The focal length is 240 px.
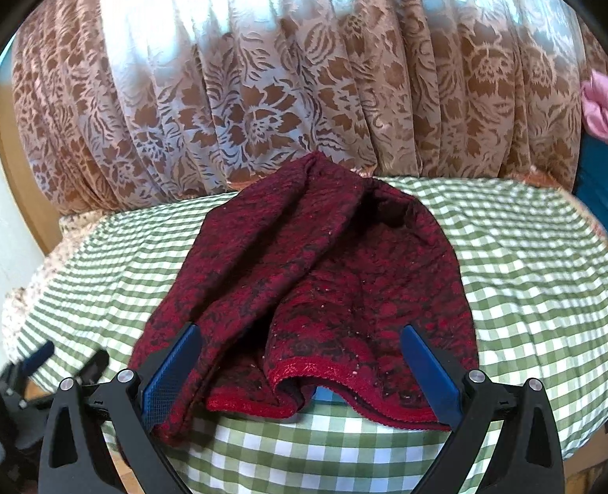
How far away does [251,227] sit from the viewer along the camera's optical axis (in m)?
0.292

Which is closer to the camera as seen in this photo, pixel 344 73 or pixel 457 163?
pixel 344 73

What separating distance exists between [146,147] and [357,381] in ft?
2.070

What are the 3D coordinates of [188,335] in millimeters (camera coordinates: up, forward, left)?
(-37, 90, 49)

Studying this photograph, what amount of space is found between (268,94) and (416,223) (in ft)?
1.253

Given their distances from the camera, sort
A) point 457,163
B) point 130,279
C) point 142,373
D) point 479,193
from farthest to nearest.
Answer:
1. point 457,163
2. point 479,193
3. point 130,279
4. point 142,373

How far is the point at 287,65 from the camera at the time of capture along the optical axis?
383 millimetres

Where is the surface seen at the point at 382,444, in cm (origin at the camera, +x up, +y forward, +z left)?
(-16.3, 14.5, -6.6)

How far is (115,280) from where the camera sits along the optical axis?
14.55 inches

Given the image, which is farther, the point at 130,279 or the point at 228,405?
the point at 130,279

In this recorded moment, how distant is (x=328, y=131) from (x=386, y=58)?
0.734 ft

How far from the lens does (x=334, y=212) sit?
0.275 metres

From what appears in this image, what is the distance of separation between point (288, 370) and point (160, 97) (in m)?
0.564

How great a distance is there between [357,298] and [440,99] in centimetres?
43.5

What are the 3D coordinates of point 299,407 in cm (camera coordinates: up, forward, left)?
(-11.9, 15.4, 0.3)

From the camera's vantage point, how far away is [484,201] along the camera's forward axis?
0.391m

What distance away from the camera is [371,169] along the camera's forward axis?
535 mm

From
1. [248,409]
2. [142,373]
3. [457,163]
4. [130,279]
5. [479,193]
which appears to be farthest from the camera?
[457,163]

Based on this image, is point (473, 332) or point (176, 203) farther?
point (176, 203)

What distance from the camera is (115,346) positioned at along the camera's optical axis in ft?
0.764

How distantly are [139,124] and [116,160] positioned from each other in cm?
16.0

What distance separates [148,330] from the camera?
18.5 cm

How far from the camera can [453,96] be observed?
0.361 meters
